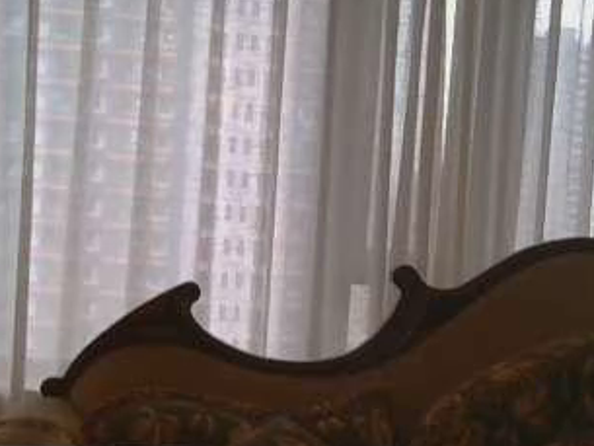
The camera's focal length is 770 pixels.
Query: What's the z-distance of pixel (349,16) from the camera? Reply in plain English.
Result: Measured from the camera, pixel (349,16) is 2.59 m away.
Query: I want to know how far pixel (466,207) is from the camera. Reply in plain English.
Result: The distance from the camera to pixel (466,207) comes out to 2.63 m.
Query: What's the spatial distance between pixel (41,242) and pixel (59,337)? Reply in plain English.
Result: The direct distance between pixel (41,242) and pixel (59,337) works out to 0.31 m.
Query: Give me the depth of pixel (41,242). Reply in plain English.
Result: The image puts pixel (41,242) at a depth of 2.43 m.
